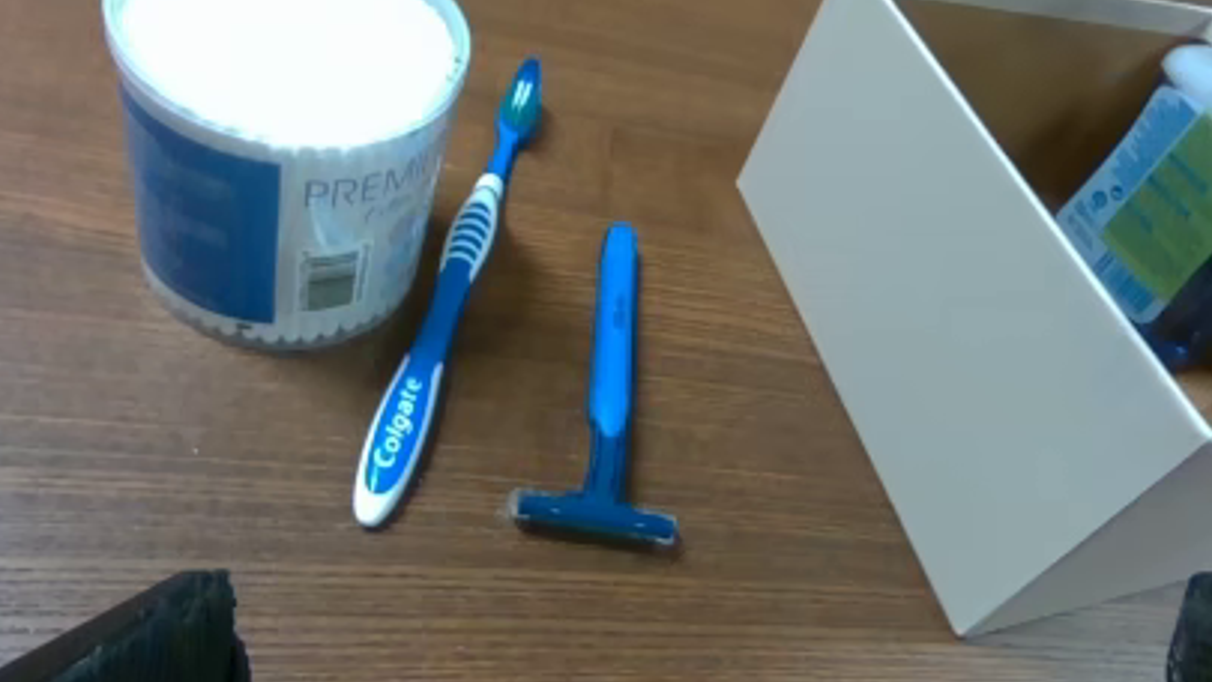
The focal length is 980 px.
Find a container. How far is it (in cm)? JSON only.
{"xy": [279, 225], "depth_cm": 22.0}
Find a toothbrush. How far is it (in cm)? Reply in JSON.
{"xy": [405, 414], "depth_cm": 24.6}
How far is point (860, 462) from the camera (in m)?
0.30
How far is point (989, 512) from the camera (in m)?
0.25
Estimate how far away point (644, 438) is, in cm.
27.9
